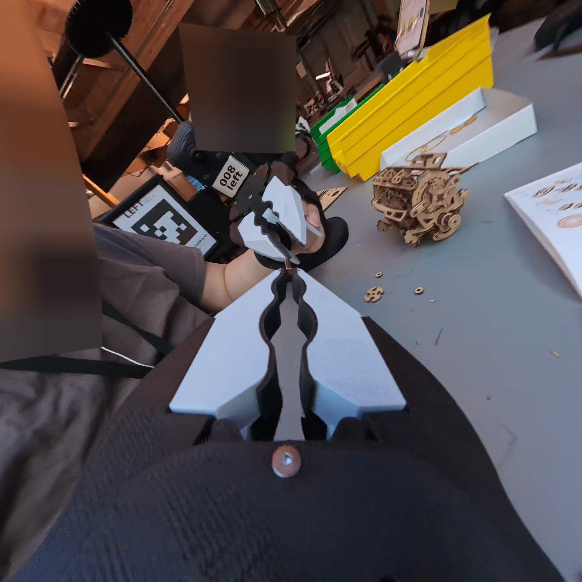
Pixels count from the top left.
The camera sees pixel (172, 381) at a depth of 7 centimetres.
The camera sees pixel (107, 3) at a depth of 125 centimetres.
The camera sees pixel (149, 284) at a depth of 39 centimetres.
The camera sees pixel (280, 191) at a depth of 22 centimetres.
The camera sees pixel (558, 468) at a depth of 11 centimetres.
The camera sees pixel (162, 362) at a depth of 8 centimetres.
